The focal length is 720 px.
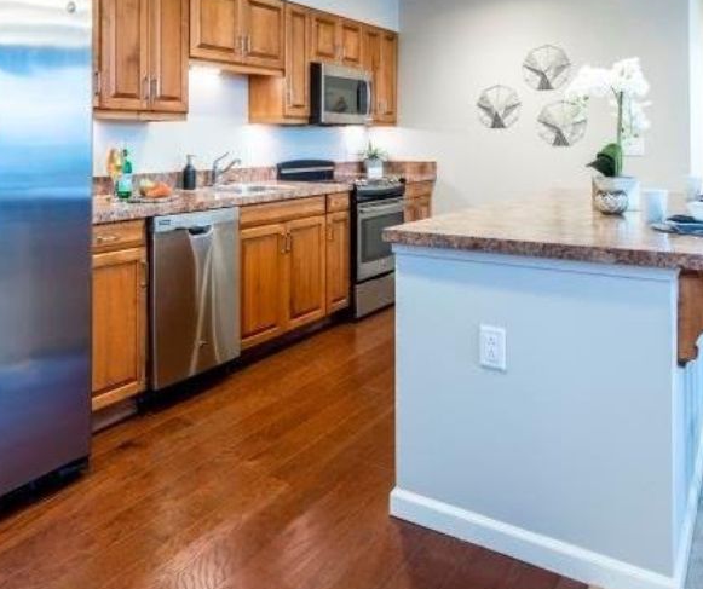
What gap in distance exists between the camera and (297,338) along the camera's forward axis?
449 cm

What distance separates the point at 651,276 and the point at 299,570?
4.13 ft

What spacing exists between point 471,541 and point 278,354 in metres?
2.20

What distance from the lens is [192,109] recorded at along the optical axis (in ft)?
14.2

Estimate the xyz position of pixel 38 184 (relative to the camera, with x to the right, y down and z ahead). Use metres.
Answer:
(-1.04, -0.37, 2.42)

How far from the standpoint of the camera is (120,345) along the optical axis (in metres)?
3.15

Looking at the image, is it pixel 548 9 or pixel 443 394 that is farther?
pixel 548 9

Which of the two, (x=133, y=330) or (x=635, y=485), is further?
(x=133, y=330)

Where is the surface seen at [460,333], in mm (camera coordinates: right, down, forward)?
(324, 113, 2123)

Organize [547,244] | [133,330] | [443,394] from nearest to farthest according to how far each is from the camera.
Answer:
1. [547,244]
2. [443,394]
3. [133,330]

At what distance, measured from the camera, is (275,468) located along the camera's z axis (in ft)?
8.98

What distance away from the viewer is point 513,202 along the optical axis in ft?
9.69

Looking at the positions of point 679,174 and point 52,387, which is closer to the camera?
point 52,387

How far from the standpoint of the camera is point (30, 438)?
249cm

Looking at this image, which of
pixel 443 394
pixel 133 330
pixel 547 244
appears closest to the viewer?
pixel 547 244

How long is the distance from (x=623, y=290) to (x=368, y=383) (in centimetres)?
199

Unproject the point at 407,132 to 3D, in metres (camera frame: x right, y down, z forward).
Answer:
(0.47, -1.36, 5.95)

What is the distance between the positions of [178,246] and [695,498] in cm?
234

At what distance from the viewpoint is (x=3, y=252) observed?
2326 millimetres

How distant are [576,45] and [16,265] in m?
4.22

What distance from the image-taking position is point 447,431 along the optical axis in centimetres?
220

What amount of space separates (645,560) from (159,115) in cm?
302

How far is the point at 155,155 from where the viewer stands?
4110 mm
